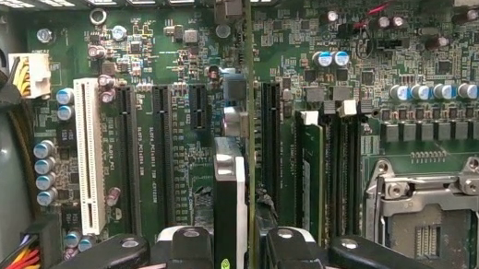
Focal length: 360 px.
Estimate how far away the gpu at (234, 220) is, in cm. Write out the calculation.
Physical size: about 1.1 cm
Opposite edges: (214, 220), (246, 220)
Size in pixels = 246 - 214 = 32 px
Distance from the camera = focal length * physical size / size in pixels = 360 * 1.1 / 32 = 12.4 cm
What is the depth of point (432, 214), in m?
0.216
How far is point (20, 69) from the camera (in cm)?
17.9
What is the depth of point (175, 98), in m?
0.208
